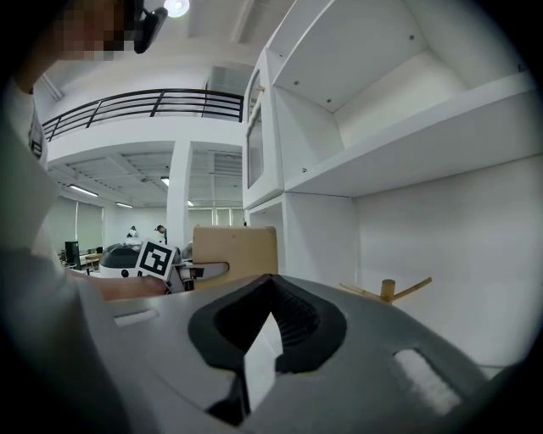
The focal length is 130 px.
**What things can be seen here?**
A gripper, a white cabinet with open shelves, a tan board, a black and white square marker, a wooden object with thin arms, a black railing and part of a person.

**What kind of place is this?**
It is a bright indoor workspace with white walls, ceiling lights and an upper level.

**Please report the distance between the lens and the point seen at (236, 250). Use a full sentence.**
In this image, the depth of the point seen at (236, 250) is roughly 11.7 inches.

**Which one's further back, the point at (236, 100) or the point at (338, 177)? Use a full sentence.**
Looking at the point at (236, 100) and the point at (338, 177), the one further back is the point at (236, 100).

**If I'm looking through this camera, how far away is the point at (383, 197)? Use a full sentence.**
Measured from the camera, the point at (383, 197) is 10.5 inches away.

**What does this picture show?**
A fisheye view past a grey and black gripper shows a white shelving unit, a tan board, a black and white square marker and part of a person, with a railed upper level behind.

